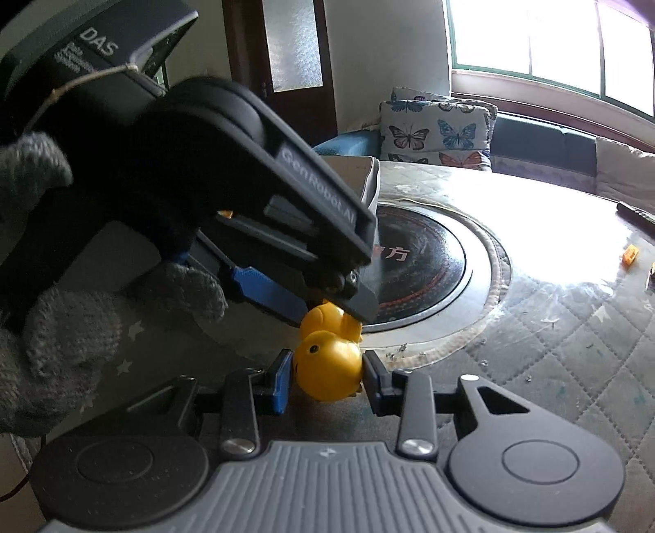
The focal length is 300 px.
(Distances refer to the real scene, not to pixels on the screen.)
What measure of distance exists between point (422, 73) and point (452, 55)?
0.713 m

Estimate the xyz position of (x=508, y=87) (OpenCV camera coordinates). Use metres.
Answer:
(1.389, -1.499, 1.655)

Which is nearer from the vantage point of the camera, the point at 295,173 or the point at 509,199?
the point at 295,173

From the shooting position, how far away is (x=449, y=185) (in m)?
0.435

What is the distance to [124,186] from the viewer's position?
0.071m

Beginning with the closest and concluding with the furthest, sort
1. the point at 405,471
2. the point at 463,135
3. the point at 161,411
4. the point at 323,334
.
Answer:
the point at 405,471 < the point at 161,411 < the point at 323,334 < the point at 463,135

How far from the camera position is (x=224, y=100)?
0.062m

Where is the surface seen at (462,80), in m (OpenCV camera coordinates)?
(1.049, -1.570, 1.802)

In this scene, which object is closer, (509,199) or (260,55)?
(509,199)

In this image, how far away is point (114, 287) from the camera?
0.078 m

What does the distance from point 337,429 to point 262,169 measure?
13.6cm

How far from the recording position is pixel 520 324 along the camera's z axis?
0.193 m

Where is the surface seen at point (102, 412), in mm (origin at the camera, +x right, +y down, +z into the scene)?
(-162, 92, 161)

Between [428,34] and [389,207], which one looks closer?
[389,207]

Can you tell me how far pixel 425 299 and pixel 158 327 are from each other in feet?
0.738

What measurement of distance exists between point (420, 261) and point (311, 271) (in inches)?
7.29

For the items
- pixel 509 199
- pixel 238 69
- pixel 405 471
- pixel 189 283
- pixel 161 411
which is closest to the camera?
pixel 405 471

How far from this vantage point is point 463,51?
1.736 metres

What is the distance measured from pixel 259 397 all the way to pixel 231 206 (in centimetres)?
5.8

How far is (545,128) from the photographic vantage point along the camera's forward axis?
1241 millimetres

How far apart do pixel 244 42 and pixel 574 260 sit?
2671 millimetres

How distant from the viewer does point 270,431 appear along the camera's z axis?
154 mm

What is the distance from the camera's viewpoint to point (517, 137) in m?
1.349
